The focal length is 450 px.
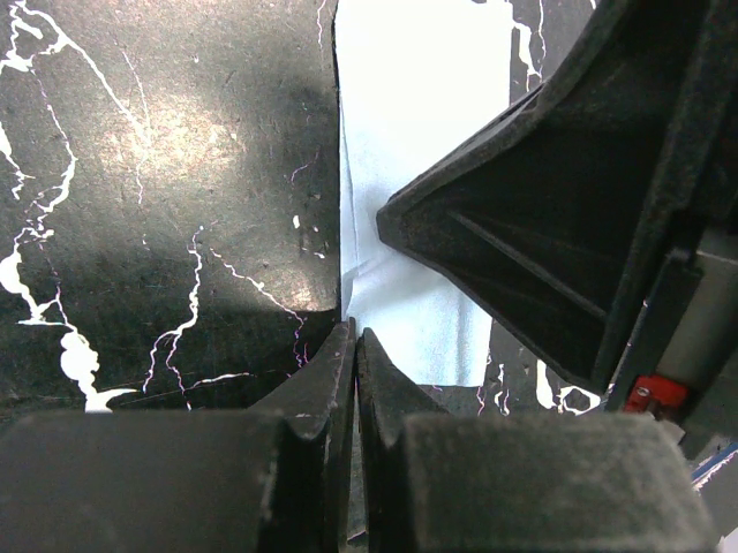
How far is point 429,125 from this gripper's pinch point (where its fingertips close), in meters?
0.078

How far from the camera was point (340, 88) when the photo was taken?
0.142 meters

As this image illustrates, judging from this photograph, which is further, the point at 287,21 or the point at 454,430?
the point at 287,21

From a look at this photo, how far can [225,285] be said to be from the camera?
0.133 metres

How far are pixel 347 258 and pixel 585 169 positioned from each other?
8.1 centimetres

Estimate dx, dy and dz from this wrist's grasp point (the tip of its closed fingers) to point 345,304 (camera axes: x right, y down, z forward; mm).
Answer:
(-3, -11, 0)

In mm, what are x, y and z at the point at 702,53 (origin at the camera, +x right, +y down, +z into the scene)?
(40, -27, 53)

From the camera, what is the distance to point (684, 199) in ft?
0.208

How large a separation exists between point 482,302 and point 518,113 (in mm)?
54

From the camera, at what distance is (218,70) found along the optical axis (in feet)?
0.415

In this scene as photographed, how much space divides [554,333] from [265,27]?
11.6 cm

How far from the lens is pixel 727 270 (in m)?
0.060

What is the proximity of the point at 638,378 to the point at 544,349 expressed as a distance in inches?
1.08

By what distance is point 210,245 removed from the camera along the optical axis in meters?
0.130

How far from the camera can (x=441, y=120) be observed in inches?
6.28

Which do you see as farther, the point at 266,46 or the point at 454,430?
the point at 266,46

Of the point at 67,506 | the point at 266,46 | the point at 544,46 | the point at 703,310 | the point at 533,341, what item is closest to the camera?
the point at 67,506

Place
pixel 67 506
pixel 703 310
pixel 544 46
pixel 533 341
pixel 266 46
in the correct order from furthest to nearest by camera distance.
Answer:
pixel 544 46, pixel 266 46, pixel 533 341, pixel 703 310, pixel 67 506

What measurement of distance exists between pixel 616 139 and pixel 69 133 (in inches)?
4.83

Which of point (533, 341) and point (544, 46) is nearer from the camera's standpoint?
point (533, 341)

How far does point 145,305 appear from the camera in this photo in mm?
124

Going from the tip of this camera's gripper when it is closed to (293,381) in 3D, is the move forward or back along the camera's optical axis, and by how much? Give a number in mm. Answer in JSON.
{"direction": "back", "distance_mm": 53}

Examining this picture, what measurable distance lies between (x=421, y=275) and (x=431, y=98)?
0.203ft

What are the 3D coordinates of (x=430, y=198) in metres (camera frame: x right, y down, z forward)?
(0.018, -0.021, 0.119)

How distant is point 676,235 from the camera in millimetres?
67

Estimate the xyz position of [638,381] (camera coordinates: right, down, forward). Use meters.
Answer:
(0.050, 0.019, 0.081)

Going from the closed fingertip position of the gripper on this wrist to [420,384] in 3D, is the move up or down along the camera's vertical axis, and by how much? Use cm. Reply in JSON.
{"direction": "down", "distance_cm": 1.9}
